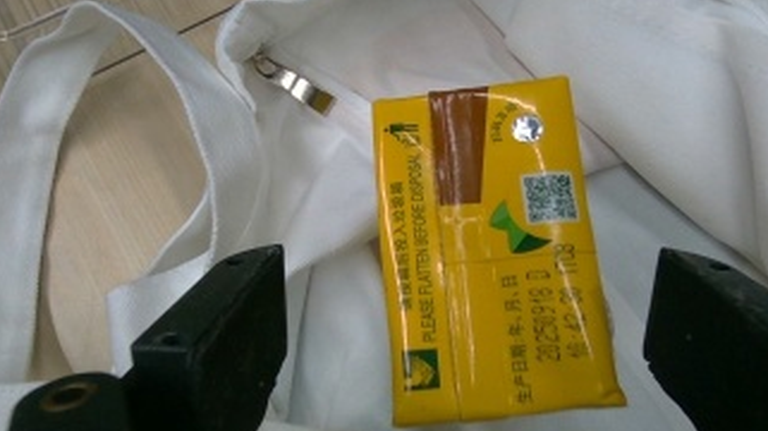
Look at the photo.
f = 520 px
Could you work out how the bag seen at (750, 94) must move to reach the yellow juice box seen at (498, 326), in terms of the camera's left/right, up/down and forward/back?
Answer:
left 9.6 cm, then down 6.3 cm, then back 8.0 cm
Is the width of the yellow juice box seen at (498, 326) shorter than 5 cm? Return a boolean.
Answer:
true
